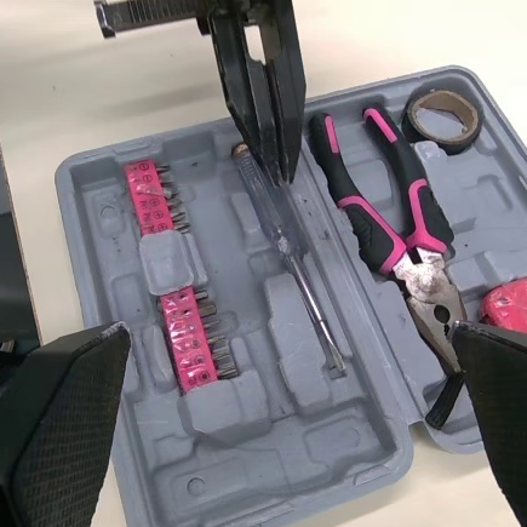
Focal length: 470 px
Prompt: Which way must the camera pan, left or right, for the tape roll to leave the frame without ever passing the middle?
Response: left

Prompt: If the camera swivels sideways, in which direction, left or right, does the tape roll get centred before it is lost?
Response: right

